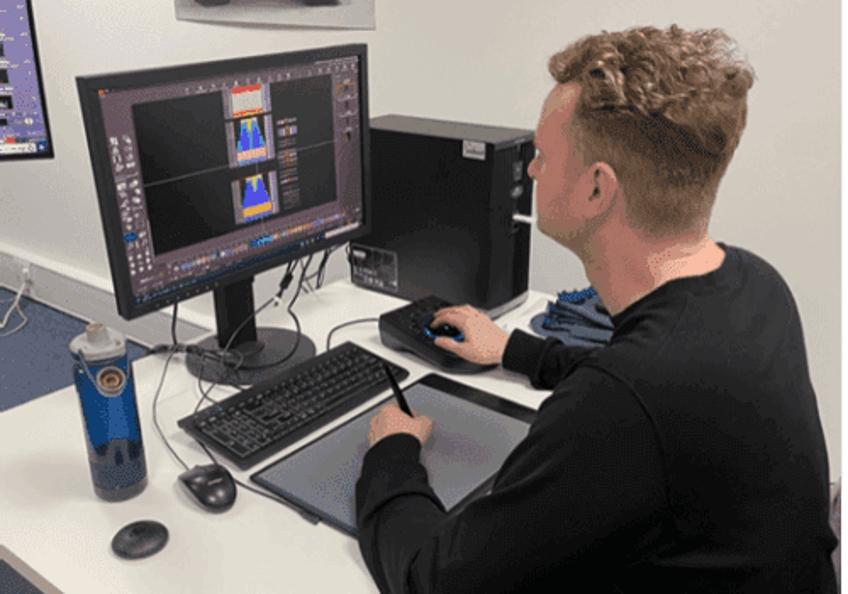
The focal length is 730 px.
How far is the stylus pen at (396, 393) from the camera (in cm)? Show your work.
Edge pixels: (384, 362), (409, 416)
True span across the line of sight ≈ 8.6 cm
Span in pixels = √((409 - 384)² + (416 - 362)²) = 60 px
Distance = focal length · true span / span in pixels = 730 · 8.6 / 60 = 104.6 cm
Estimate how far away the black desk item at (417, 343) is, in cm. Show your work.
Edge pixels: (379, 318), (493, 368)
True span across the line of sight ≈ 23.5 cm
Span in pixels = √((493 - 379)² + (368 - 318)²) = 124 px
Distance = focal length · true span / span in pixels = 730 · 23.5 / 124 = 138.3 cm
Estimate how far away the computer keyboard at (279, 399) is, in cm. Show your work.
Edge pixels: (208, 447), (388, 363)
True span across the line of sight ≈ 30.9 cm
Span in pixels = √((388 - 208)² + (447 - 363)²) = 199 px
Distance = focal length · true span / span in pixels = 730 · 30.9 / 199 = 113.4 cm
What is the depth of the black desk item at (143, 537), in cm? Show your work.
Edge pixels: (110, 546), (169, 533)
True span across the line of sight ≈ 7.2 cm
Span in pixels = √((169 - 110)² + (546 - 533)²) = 60 px
Distance = focal length · true span / span in pixels = 730 · 7.2 / 60 = 87.6 cm
